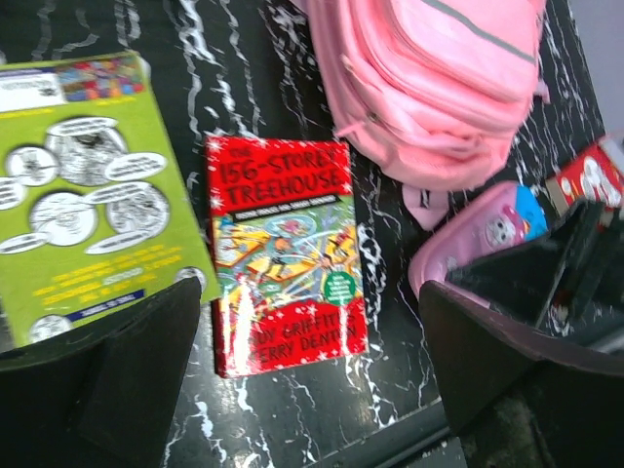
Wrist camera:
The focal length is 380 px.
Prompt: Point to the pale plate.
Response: This image doesn't seem to have a pale plate in it.

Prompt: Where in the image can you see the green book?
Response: (78, 185)

